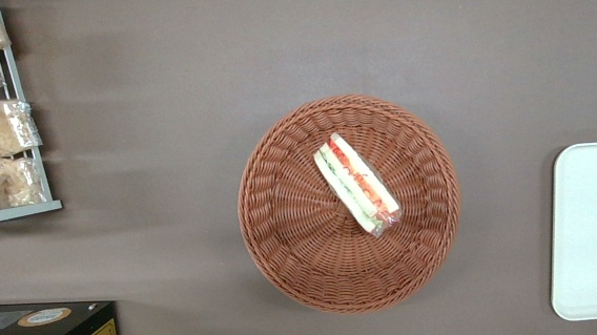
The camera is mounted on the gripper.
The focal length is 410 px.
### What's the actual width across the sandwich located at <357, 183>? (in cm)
around 4.9 cm

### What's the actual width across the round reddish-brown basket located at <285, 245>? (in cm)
around 29.2 cm

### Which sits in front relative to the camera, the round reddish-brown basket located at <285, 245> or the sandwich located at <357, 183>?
the sandwich

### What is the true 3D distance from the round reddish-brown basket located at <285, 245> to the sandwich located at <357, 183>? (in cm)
around 16.3 cm

